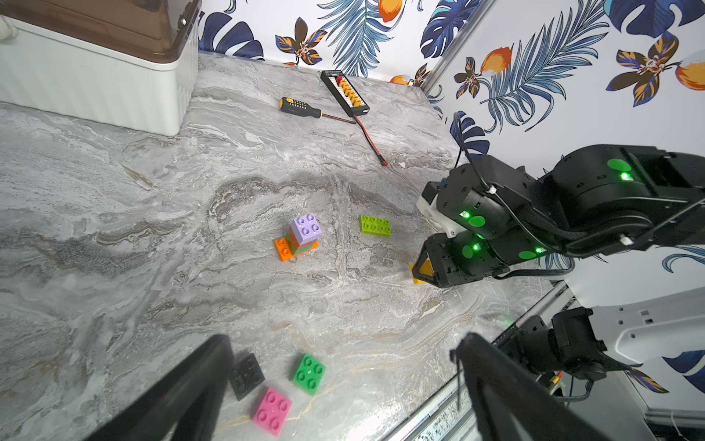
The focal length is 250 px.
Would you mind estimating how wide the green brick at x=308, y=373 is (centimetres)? About 3.3cm.
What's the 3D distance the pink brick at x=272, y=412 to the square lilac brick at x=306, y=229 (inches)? About 7.9in.
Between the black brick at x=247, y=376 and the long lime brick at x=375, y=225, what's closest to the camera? The black brick.
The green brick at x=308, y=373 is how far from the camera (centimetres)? About 30.5cm.
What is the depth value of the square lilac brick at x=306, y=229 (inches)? About 13.7in.
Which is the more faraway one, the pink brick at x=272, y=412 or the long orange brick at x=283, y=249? The long orange brick.
